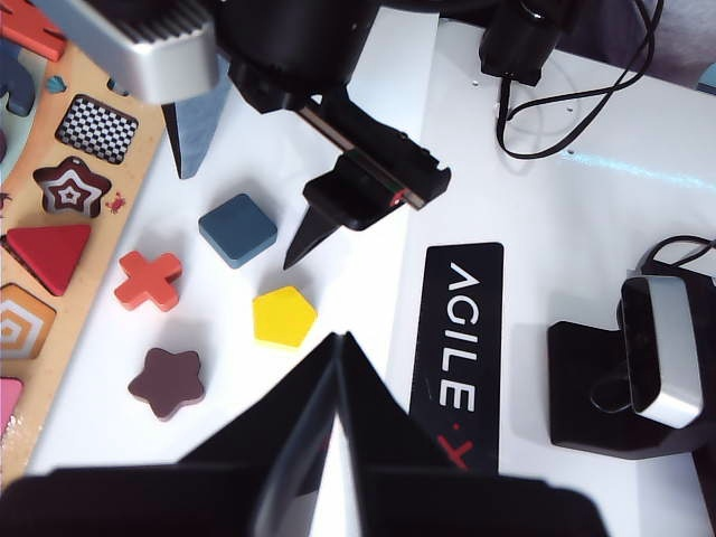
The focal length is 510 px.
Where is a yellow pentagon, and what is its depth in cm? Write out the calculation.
Position in the image: (284, 316)
Edges: (254, 317), (316, 317)
Span in the image = 316 - 254 = 62 px
Actual span: about 4.3 cm
Distance from the camera = focal length * actual span / span in the image = 510 * 4.3 / 62 = 35.4 cm
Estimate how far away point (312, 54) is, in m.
0.201
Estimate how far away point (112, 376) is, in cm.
33.2
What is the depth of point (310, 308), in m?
0.369
